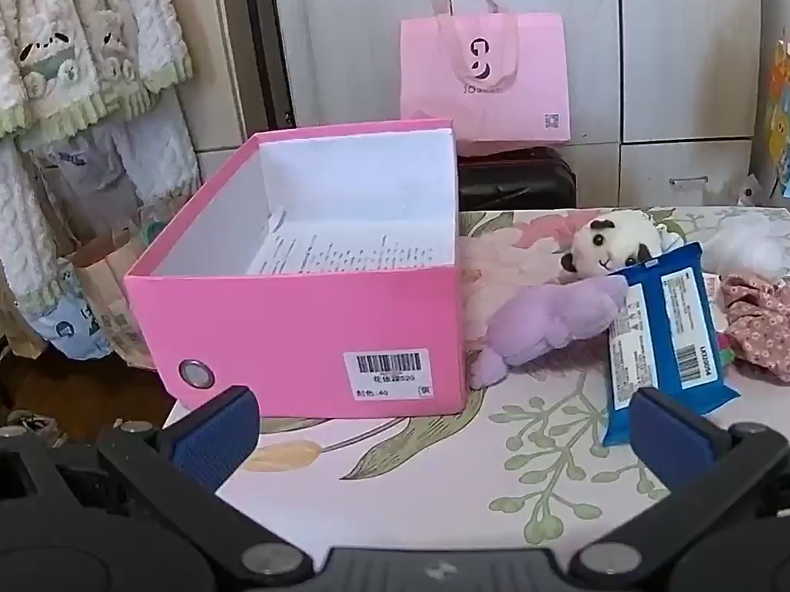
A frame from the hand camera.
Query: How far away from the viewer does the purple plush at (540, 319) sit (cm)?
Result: 36 cm
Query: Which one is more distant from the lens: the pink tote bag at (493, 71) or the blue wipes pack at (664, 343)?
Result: The pink tote bag
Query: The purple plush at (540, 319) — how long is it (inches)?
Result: 4 in
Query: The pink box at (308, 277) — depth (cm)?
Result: 30 cm
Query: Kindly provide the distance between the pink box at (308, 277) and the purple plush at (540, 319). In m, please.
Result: 0.15 m
